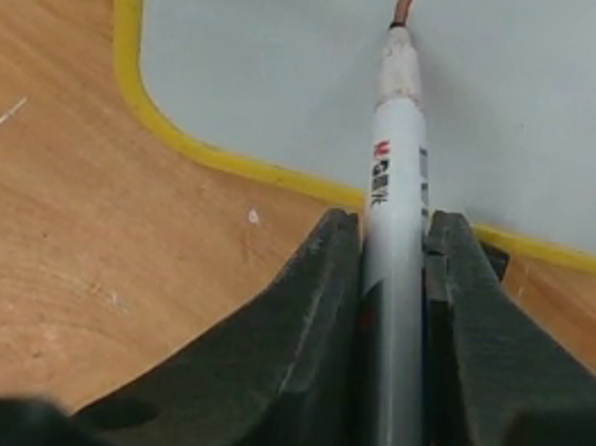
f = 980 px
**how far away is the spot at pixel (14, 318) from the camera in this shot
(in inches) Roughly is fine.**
approximately 10 in

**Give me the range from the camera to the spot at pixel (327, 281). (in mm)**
approximately 114 mm

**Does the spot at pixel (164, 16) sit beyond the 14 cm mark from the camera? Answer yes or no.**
yes

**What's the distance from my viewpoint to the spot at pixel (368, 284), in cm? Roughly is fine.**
approximately 13 cm

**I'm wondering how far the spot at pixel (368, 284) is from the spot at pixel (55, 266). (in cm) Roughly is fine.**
approximately 15 cm

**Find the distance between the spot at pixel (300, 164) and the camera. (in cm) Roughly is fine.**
approximately 23 cm

